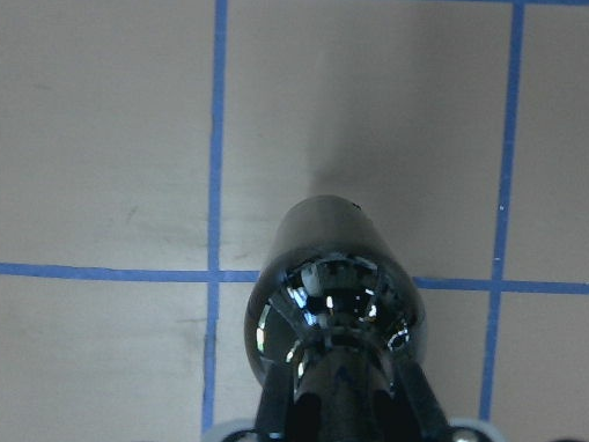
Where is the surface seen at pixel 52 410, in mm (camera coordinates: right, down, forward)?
(-211, 165, 476)

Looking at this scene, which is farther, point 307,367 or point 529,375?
point 529,375

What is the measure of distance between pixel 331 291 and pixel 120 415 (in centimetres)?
35.7

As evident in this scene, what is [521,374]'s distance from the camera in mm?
467

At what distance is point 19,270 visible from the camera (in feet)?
1.509

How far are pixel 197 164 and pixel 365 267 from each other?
0.274 metres

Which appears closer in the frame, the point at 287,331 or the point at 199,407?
the point at 287,331

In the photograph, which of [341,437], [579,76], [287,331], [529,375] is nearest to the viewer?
[341,437]

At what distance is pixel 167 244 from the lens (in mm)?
455

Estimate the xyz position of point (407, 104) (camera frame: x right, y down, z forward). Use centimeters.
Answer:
(9.3, -9.6, 43.7)

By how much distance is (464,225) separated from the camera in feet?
1.476

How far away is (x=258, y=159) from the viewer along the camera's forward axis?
0.445m

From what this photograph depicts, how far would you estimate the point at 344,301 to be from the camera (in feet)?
0.631

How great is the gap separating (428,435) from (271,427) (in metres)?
0.035

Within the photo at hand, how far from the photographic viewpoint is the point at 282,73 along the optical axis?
17.11 inches

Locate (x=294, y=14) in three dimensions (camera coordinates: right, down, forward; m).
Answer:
(0.000, -0.167, 0.428)

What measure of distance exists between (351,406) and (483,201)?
35.2 cm

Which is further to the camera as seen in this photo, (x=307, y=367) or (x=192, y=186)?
(x=192, y=186)

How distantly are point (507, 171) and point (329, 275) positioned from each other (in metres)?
0.302

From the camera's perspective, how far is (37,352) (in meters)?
0.470

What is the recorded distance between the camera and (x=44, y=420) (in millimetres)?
478

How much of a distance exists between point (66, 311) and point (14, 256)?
0.064 metres

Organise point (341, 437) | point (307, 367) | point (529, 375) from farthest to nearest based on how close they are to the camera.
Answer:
point (529, 375)
point (307, 367)
point (341, 437)
